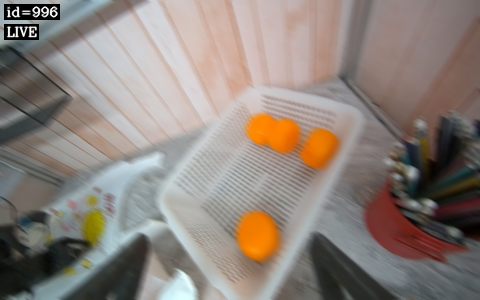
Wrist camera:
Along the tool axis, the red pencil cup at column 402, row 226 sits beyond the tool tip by 76 mm.
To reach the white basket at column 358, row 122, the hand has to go right.
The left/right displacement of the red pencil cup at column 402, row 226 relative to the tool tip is 201 mm to the right.
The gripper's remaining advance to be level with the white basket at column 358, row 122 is 207 mm.
